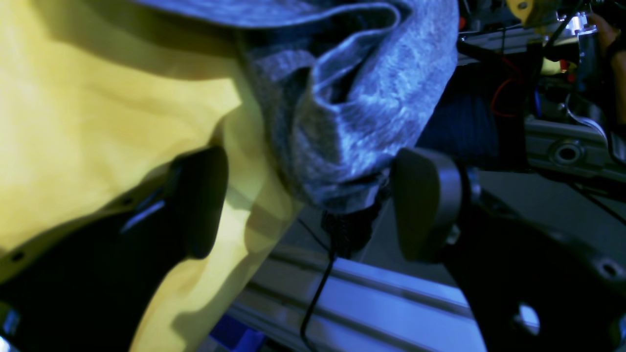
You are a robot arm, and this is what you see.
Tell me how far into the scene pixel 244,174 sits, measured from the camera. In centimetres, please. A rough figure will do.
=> Approximately 13 centimetres.
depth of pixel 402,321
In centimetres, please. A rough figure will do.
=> Roughly 17 centimetres.
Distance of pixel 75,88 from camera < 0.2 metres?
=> Yes.
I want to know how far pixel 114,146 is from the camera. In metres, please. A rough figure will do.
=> Close to 0.08 metres.
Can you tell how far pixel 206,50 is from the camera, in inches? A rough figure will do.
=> Estimated at 4 inches.
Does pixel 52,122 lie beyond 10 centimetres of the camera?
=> No.
